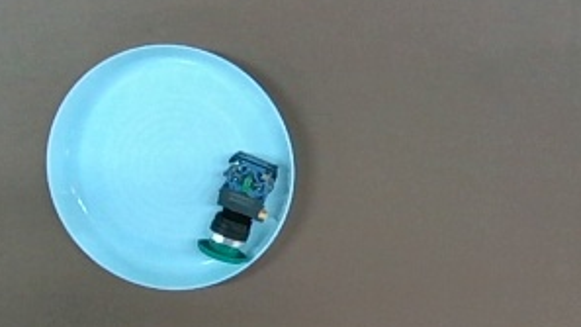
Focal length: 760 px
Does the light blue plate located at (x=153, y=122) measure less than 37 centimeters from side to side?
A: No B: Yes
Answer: B
